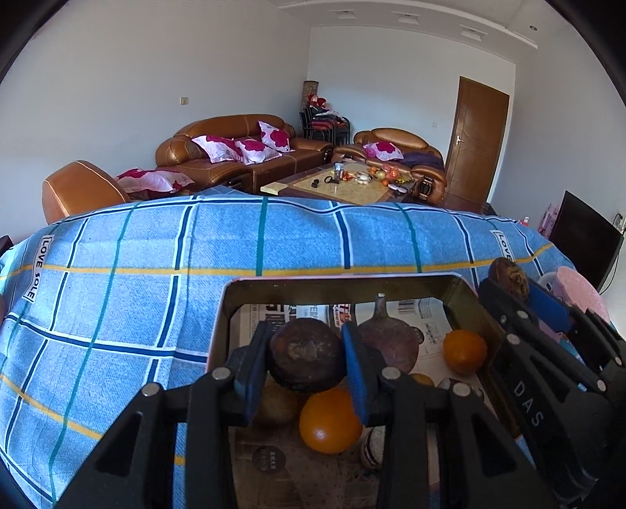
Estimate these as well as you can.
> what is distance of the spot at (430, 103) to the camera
Maybe 276.7 centimeters.
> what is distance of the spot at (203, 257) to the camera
Maybe 20.4 centimeters.
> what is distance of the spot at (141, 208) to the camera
Maybe 21.7 centimeters.
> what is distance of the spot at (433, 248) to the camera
Maybe 23.3 centimeters.
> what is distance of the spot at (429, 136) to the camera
Maybe 305.9 centimeters.
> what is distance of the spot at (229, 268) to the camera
Maybe 20.4 centimeters.
